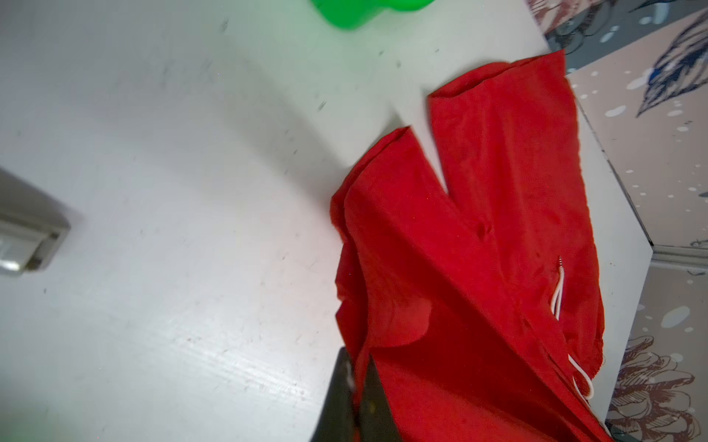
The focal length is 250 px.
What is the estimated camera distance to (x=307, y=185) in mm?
243

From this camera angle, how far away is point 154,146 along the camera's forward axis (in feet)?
0.626

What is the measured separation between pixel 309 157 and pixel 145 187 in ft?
0.434

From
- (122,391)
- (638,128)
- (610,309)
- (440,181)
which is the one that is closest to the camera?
(122,391)

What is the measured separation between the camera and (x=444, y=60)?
0.315m

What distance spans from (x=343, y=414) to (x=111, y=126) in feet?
0.769

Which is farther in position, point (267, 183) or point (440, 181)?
point (440, 181)

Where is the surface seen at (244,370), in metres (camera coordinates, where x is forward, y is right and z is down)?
(0.221, -0.097, 0.129)

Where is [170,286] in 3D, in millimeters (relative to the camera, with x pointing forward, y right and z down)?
(197, -145, 52)

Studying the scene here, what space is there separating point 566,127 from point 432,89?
29.6cm

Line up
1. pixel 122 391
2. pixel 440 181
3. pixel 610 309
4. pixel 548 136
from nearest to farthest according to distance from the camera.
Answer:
pixel 122 391
pixel 440 181
pixel 548 136
pixel 610 309

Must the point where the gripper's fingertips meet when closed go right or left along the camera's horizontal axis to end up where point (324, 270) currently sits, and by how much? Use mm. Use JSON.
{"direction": "left", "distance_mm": 28}

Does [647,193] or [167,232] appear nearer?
[167,232]

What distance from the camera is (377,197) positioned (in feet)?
0.873

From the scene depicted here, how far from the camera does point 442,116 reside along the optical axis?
30.9 centimetres

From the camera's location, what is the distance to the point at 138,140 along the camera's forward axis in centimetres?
18.7

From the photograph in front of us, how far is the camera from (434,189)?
300 mm

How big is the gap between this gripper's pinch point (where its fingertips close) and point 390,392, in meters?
0.175

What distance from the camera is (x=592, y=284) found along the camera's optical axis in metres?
0.450

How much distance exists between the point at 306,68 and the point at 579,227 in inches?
20.44

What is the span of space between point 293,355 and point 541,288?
1.248 ft

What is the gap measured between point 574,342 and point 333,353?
0.445 meters

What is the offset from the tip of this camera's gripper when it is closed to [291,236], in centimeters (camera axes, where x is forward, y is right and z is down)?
(14.3, -5.8, -3.2)

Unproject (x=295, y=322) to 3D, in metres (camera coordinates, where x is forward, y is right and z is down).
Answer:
(0.240, -0.055, 0.097)

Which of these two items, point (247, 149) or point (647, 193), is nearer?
point (247, 149)

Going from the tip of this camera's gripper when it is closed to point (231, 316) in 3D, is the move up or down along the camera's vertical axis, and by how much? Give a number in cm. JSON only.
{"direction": "down", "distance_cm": 3.1}

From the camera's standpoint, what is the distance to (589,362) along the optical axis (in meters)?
0.456
